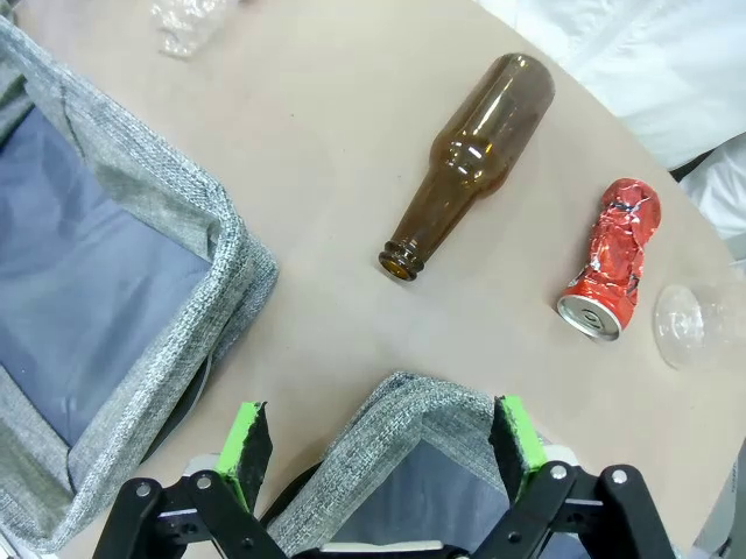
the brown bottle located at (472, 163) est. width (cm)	5.2
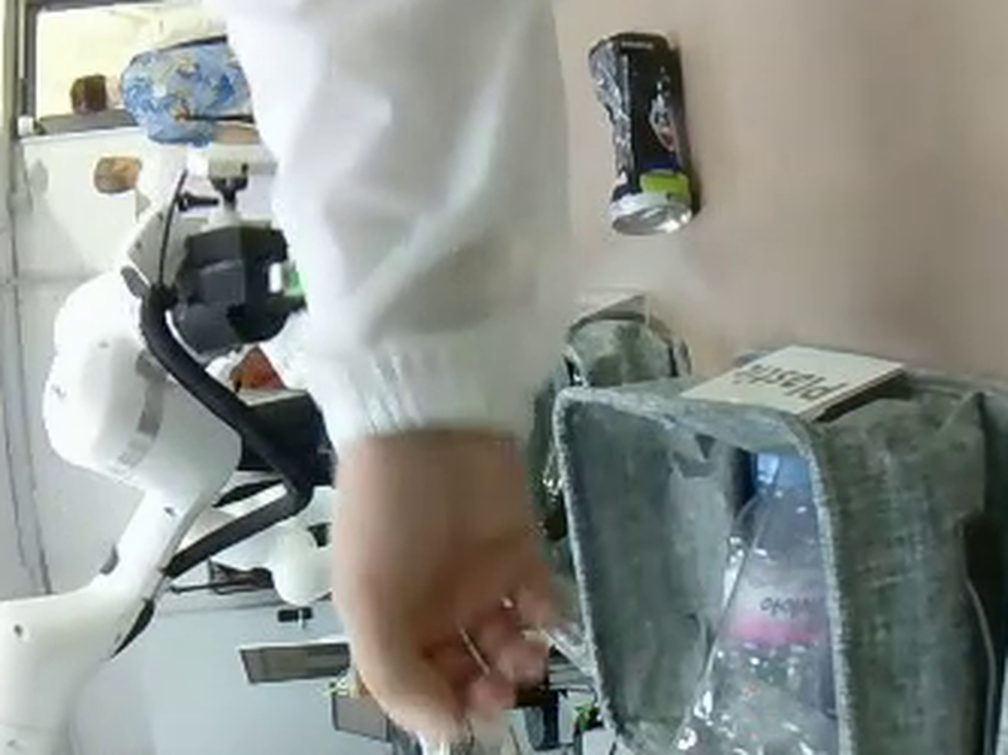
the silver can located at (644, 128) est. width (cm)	4.8
